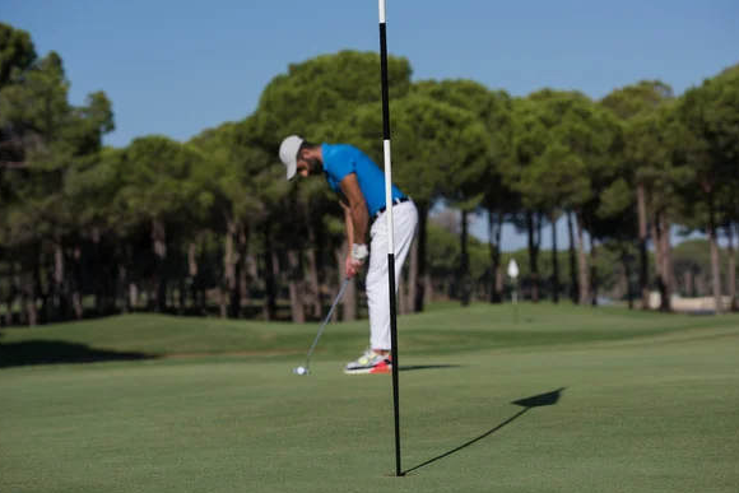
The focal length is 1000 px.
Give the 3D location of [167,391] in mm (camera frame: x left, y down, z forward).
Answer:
(1947, 1400, 9676)

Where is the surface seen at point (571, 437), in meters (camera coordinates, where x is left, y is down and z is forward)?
(-1.15, 1.09, 5.73)

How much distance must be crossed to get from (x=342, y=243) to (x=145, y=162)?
12.7 meters

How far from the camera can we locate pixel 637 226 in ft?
206

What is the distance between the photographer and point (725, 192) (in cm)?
5177

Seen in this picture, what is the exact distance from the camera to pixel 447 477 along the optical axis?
15.6ft

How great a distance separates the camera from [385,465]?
16.8 feet

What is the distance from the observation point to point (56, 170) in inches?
1330

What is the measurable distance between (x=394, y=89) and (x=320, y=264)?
665 inches

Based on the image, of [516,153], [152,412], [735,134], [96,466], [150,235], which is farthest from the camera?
[150,235]

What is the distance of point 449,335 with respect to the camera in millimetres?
30922

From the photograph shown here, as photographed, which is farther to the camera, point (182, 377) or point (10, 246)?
point (10, 246)

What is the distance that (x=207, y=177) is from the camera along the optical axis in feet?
191

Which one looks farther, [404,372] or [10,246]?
[10,246]

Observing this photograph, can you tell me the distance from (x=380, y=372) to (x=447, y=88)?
47.8m

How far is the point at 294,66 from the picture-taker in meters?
53.6

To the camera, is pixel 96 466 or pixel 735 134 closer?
pixel 96 466

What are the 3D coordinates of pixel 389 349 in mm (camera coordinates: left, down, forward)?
(-206, 1075, 10440)

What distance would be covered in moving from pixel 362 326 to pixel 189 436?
27754mm

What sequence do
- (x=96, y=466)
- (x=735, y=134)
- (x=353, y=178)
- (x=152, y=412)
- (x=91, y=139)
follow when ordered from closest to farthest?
(x=96, y=466) < (x=152, y=412) < (x=353, y=178) < (x=91, y=139) < (x=735, y=134)

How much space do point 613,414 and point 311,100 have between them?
44.8 m

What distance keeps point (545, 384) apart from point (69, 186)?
28.2 m

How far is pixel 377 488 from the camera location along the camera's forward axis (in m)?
4.49
